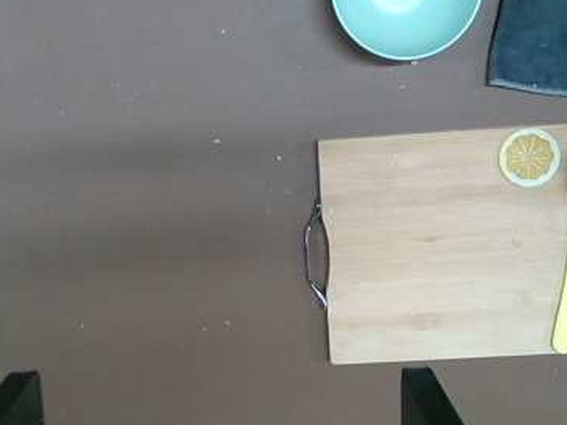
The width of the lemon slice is 6 cm.
